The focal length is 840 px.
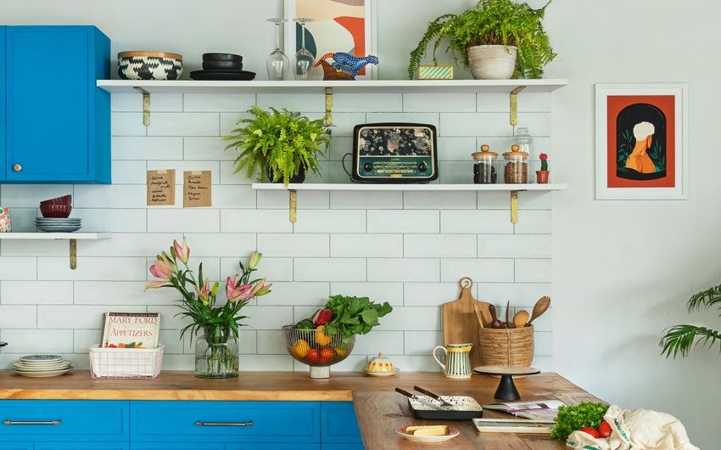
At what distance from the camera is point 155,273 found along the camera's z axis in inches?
146

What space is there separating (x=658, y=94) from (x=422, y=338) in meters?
1.59

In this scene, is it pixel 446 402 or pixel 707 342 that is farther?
pixel 707 342

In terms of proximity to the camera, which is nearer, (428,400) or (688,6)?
(428,400)

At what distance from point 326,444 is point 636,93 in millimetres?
2143

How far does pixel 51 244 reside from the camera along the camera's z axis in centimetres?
397

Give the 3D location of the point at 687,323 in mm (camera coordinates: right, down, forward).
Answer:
(1529, 458, 3914)

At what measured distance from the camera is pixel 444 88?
12.6 feet

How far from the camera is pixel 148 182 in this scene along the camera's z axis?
156 inches

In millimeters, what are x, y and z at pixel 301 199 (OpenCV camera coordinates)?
(-277, -118, 3939)

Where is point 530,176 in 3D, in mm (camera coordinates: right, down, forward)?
(794, -228, 3910)

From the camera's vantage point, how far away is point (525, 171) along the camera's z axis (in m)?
3.75

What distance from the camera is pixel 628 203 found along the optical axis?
12.9ft

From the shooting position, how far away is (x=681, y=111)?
392 cm

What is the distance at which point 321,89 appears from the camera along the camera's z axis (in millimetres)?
3863

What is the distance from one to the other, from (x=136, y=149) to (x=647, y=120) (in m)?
2.41

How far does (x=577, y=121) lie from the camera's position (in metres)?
3.95

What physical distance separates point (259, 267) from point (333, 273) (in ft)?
1.15

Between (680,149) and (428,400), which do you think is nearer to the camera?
(428,400)

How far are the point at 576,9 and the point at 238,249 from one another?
1950 millimetres

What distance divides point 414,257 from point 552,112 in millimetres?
947
